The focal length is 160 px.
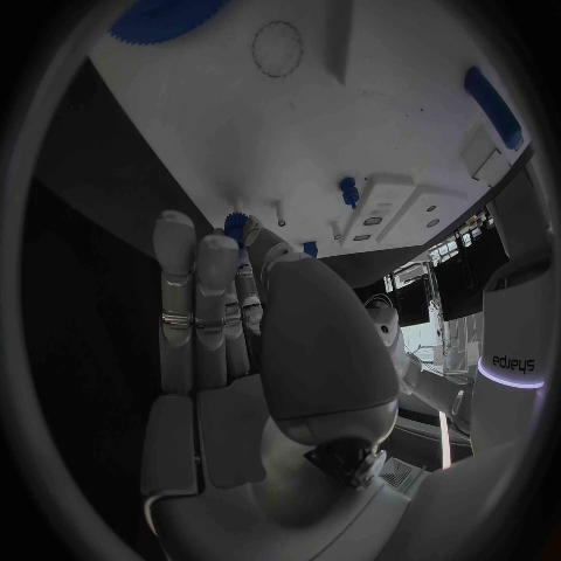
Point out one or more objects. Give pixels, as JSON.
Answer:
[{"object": "small blue gear", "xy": [239, 226]}]

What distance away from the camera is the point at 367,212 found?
5.83 inches

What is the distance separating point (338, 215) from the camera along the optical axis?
16.5 cm

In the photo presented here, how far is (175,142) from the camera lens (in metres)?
0.07

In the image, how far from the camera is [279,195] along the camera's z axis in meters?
0.13

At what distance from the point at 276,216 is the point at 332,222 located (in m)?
0.07

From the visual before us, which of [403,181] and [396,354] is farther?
[396,354]

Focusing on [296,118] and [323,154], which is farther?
[323,154]

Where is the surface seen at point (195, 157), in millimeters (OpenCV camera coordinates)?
(-55, -66, 84)

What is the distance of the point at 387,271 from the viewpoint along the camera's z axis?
459 mm

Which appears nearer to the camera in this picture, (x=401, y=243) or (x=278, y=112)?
(x=278, y=112)

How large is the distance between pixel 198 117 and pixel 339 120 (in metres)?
0.08

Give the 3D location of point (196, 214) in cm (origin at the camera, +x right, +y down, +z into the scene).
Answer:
(-8.0, -5.3, 14.0)

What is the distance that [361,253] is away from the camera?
0.28m

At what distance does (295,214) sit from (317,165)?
5.6cm

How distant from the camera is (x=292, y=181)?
0.389 feet

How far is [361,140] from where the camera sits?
84mm

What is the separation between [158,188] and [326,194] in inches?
5.95
